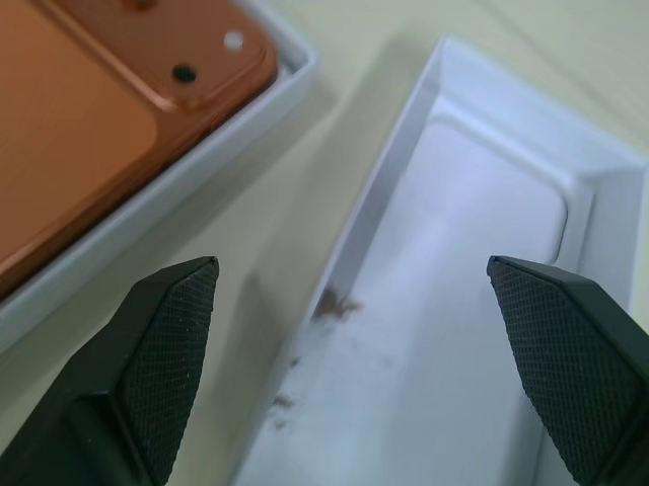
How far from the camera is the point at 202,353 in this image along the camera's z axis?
0.088 meters

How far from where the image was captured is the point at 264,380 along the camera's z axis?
117 mm

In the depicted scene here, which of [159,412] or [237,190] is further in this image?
[237,190]

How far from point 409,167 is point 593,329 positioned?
102 mm

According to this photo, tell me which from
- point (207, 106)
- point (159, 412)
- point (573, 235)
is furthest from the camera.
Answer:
point (573, 235)

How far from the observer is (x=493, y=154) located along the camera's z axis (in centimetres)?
17.1

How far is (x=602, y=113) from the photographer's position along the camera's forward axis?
7.95 inches

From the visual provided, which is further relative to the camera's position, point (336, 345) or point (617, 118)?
point (617, 118)

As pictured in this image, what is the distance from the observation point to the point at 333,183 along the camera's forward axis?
0.483 feet

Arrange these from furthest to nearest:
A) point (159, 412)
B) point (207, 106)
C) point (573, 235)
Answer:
point (573, 235)
point (207, 106)
point (159, 412)

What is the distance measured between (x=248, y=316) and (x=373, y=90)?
0.349 ft

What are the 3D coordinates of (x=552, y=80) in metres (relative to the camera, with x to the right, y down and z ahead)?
(0.118, -0.082, 0.200)

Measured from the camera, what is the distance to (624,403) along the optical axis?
0.194ft

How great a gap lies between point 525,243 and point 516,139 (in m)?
0.047

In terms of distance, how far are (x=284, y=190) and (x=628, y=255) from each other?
0.426 ft

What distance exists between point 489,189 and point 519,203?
0.015m

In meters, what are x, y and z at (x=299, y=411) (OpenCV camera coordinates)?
(-0.006, 0.049, 0.116)

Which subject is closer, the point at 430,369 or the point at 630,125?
the point at 430,369

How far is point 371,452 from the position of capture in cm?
11.8

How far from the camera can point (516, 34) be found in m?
0.204

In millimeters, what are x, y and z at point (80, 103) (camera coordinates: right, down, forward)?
(-68, -40, 112)

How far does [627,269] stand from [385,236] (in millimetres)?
88

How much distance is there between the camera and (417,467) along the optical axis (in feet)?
0.395
